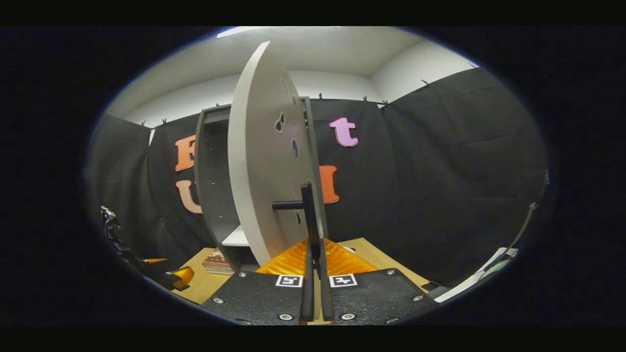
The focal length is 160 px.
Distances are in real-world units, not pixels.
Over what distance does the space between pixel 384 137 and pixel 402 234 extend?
1.01 meters

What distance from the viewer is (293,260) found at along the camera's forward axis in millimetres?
96

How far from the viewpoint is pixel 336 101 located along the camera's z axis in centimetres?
110.3

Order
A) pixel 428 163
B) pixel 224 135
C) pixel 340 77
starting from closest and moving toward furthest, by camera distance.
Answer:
1. pixel 224 135
2. pixel 428 163
3. pixel 340 77

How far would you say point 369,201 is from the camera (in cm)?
117.0

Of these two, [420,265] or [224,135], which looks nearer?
[224,135]

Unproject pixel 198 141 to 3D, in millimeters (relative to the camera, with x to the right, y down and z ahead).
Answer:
(-422, -159, 435)

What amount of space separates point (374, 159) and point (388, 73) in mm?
1193

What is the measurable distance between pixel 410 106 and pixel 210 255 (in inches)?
75.22

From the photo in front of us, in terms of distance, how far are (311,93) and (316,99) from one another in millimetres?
261

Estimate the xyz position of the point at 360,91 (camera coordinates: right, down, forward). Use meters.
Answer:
(0.521, -1.125, 1.414)

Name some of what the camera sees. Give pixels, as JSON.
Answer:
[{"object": "door", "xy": [259, 171]}]

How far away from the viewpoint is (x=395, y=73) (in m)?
1.09

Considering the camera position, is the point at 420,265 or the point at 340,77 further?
the point at 340,77

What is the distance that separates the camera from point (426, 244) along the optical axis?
0.95m

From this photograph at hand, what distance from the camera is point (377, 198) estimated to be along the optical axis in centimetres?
117.6

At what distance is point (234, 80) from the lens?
3.358 feet

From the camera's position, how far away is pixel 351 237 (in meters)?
1.20
